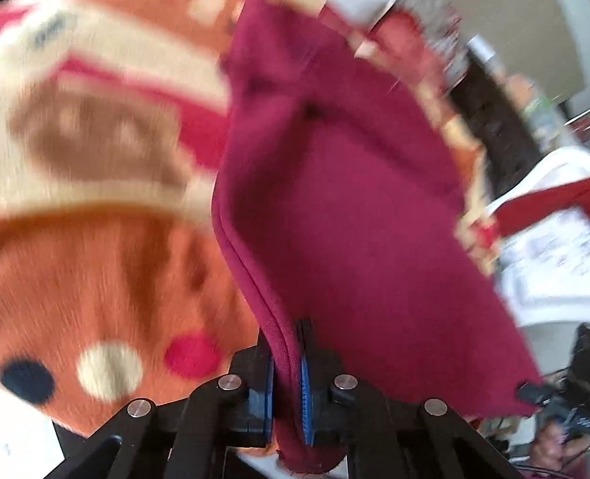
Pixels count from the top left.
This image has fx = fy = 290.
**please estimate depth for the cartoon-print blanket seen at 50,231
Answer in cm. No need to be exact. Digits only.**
11

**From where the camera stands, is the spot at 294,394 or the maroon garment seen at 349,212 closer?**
spot at 294,394

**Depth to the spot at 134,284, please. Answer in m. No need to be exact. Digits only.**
0.14

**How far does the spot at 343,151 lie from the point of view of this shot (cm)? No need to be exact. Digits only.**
25

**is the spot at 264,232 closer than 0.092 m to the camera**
No.

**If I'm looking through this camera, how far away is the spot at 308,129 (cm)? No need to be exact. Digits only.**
23

